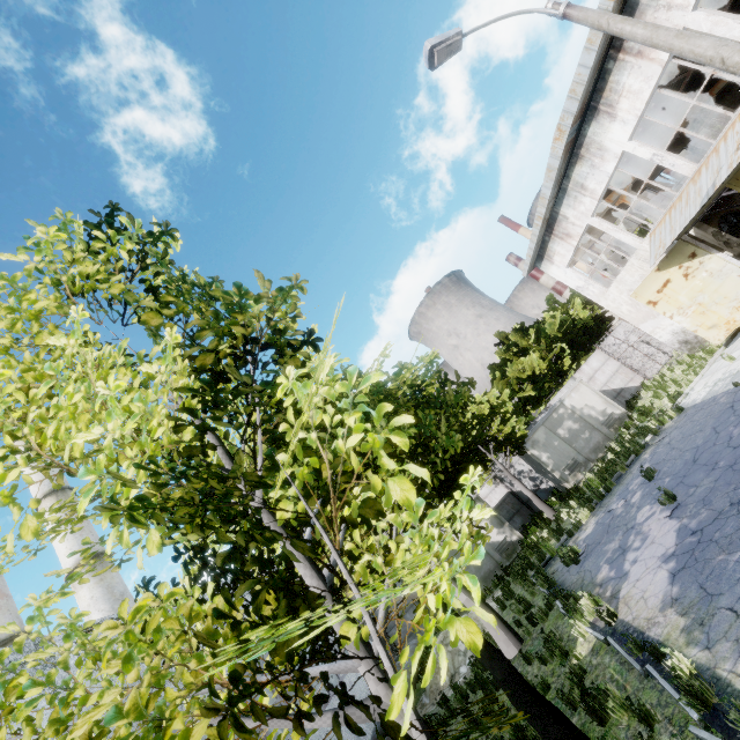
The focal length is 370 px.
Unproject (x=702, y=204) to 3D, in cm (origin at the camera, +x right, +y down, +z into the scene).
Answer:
(1138, -568, 1267)

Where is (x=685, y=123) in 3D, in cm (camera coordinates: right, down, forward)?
(1840, -1442, 2161)

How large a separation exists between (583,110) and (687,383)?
12131mm

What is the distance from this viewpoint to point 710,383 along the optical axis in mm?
14281

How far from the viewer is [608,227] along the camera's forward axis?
17859 millimetres

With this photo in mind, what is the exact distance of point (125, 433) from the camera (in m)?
2.71

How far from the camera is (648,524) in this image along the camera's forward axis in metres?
10.0

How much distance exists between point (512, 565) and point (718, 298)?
14.5m

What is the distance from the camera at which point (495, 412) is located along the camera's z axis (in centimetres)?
1919

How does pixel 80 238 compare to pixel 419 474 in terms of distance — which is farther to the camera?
pixel 80 238

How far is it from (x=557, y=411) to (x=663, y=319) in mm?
7069

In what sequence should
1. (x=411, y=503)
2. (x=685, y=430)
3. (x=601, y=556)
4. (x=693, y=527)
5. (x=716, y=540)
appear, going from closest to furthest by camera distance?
1. (x=411, y=503)
2. (x=716, y=540)
3. (x=693, y=527)
4. (x=601, y=556)
5. (x=685, y=430)

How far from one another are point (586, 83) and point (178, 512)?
1837 cm

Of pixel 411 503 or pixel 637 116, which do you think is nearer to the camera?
pixel 411 503

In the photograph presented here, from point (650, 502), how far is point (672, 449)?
2849mm

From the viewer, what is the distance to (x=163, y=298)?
4.75 metres

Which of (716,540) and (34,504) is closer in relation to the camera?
(34,504)

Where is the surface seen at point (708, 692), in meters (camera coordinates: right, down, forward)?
(4.42, 4.21, 4.84)

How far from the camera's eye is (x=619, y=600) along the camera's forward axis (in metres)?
8.44

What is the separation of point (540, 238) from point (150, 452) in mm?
23310

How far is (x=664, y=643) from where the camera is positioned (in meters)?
6.34

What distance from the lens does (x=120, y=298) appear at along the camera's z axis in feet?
15.8

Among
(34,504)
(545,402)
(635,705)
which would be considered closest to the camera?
(34,504)
